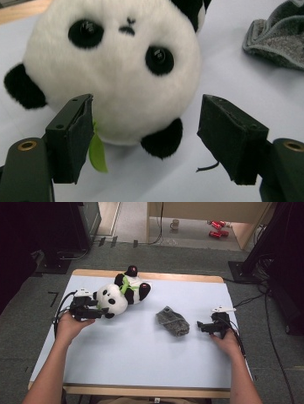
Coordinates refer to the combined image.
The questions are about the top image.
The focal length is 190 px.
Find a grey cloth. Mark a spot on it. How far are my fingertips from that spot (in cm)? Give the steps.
Where the fingertips would meet: pixel (146, 110), depth ~ 11.4 cm
Grey cloth: pixel (286, 35), depth ~ 23.6 cm
Ahead = object depth - fingertip depth = 23.6 - 11.4 = 12.2 cm
Right of the fingertips ~ 18.6 cm
Down from the fingertips ~ -8.6 cm
Distance = sqrt(ahead**2 + right**2 + down**2) = sqrt(12.2**2 + 18.6**2 + (-8.6)**2) = 23.8 cm
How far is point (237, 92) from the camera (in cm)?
23.3
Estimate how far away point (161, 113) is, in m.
0.131
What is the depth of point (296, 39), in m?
0.234
